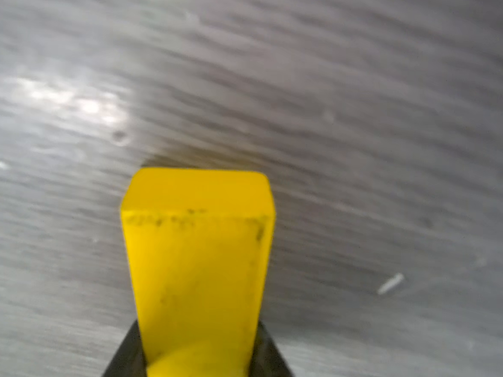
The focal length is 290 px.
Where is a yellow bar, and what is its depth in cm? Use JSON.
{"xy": [192, 355], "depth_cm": 7.6}
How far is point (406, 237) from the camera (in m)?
0.070
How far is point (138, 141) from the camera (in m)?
0.061
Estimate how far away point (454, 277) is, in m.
0.076
